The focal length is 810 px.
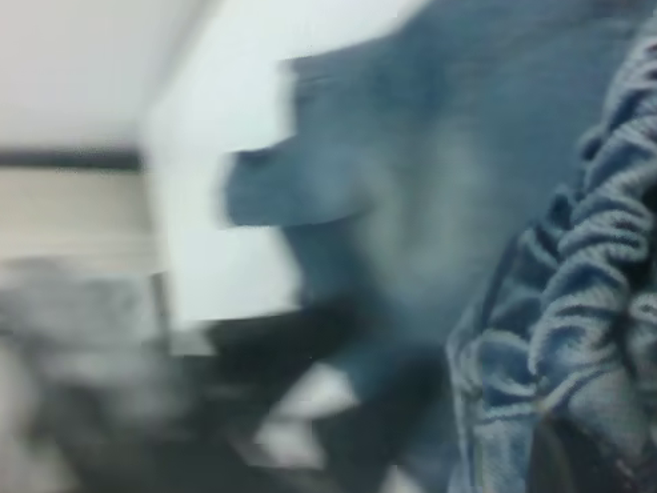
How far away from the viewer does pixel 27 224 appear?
3.553 ft

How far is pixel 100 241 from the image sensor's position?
3.695 ft

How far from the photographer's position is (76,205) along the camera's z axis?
43.85 inches

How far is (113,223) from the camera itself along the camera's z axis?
1.136 m

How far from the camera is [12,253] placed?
1.075 m

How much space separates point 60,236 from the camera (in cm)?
110.3

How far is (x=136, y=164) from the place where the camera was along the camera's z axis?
1.144 m

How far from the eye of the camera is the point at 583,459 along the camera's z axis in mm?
109

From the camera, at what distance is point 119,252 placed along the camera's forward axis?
1.138 metres
